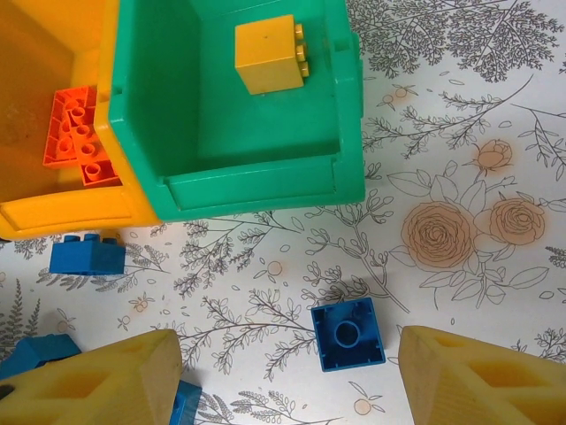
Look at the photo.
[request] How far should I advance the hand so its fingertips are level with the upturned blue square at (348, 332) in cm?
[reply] 6.5 centimeters
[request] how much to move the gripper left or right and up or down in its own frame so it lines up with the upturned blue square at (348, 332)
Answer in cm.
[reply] 3.2 centimeters to the right, 6.0 centimeters down
